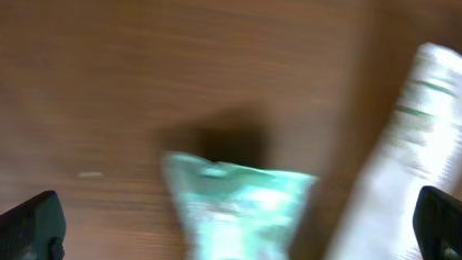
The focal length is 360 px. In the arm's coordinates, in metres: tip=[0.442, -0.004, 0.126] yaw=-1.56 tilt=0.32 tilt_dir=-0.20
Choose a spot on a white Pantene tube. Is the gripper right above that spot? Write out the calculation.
White Pantene tube: pixel (431, 135)
Going straight down, the gripper lands at: (225, 105)
Gap right in the picture ≈ 0.115 m
Gap up in the picture ≈ -0.009 m
Picture right, in the arm's axes = (cos(yaw), sin(yaw)) = (cos(-1.56), sin(-1.56)) = (0.011, -1.000)
Picture up, in the arm's axes = (-sin(yaw), cos(yaw)) = (1.000, 0.011)
Move = gap right * picture right + gap up * picture up = 0.115 * (0.011, -1.000) + (-0.009) * (1.000, 0.011) = (-0.008, -0.115) m
Goal = tip + move = (0.442, -0.004) + (-0.008, -0.115) = (0.434, -0.119) m
Length of the move = sqrt((-0.008)^2 + (-0.115)^2) = 0.115 m
Lined up (within 0.02 m)? 0.115 >= 0.02, so no
